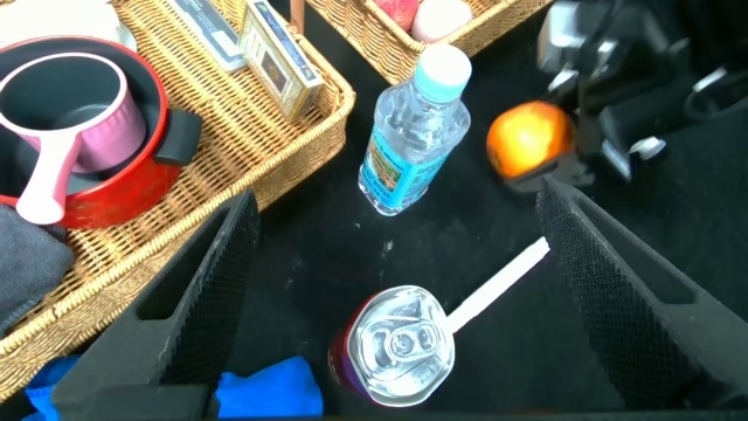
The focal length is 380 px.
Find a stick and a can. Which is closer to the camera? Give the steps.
Stick: at (476, 303), depth ≈ 33.7 cm
Can: at (390, 354), depth ≈ 17.5 cm
Depths: 17.5 < 33.7
Closer: can
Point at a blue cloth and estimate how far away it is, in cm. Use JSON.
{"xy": [278, 392], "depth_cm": 25.4}
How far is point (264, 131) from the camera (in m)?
0.372
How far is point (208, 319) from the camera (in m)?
0.083
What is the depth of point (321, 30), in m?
0.440
